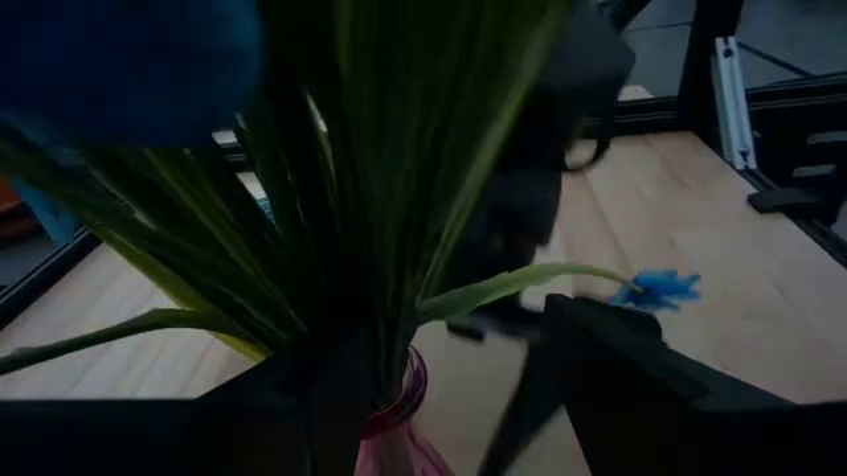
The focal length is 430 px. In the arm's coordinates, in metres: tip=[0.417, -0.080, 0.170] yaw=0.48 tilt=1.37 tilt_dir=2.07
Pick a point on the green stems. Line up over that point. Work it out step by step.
Green stems: at (357, 226)
Spot straight below the gripper: (465, 316)
Gap right in the image ≈ -0.021 m
Gap up in the image ≈ -0.006 m (measured in the arm's xy plane; from this camera angle, the point appears above the landing spot)
Image right, in the arm's axes = (cos(yaw), sin(yaw)) = (cos(0.48), sin(0.48)) = (0.887, 0.462)
Image up, in the arm's axes = (-sin(yaw), cos(yaw)) = (-0.462, 0.887)
Move = gap right · image right + gap up · image up = -0.021 · (0.887, 0.462) + (-0.006) · (-0.462, 0.887) = (-0.016, -0.015) m
Goal = tip + move = (0.417, -0.080) + (-0.016, -0.015) = (0.401, -0.095) m
Distance to move = √((-0.016)² + (-0.015)²) = 0.022 m
Lined up before moving (within 0.02 m)? 0.022 ≥ 0.02, so no
